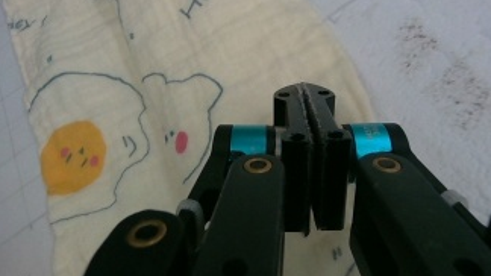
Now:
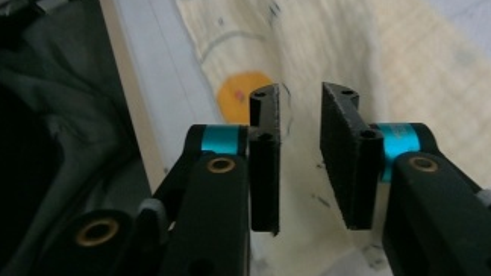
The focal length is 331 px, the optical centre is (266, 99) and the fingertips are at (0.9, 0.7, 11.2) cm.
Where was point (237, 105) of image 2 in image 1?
[62, 166]
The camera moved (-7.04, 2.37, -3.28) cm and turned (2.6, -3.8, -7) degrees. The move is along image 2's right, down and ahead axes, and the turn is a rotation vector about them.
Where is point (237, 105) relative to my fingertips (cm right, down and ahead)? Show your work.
Match in image 1: (62, 166)
Lens distortion: small
Corrected for the turn = (62, 166) rotated by (-2.6, 3.8, 7) degrees = (82, 155)
Shift in x = 82 − 237 = -155 px
Pixels from centre = 82 − 266 = -184 px
Depth = (focal length × move right − pixels from centre × move ahead) ÷ shift = (331 × (-7.04) − (-184) × (-3.28)) ÷ (-155) = (-2330.24 − 603.52) ÷ (-155) = -2933.76 ÷ (-155) = 18.9 cm
Right of the camera = (x − centre x) × depth ÷ focal length = (237 − 266) × 18.9 ÷ 331 = -1.7 cm
Down from the camera = (y − centre y) × depth ÷ focal length = (105 − 99) × 18.9 ÷ 331 = 0.3 cm
From the fingertips = (right, down, depth) − fingertips = (-1.7, 0.3, 18.9) − (0.9, 0.7, 11.2) = (-2.6, -0.4, 7.7) cm
Between the fingers? no
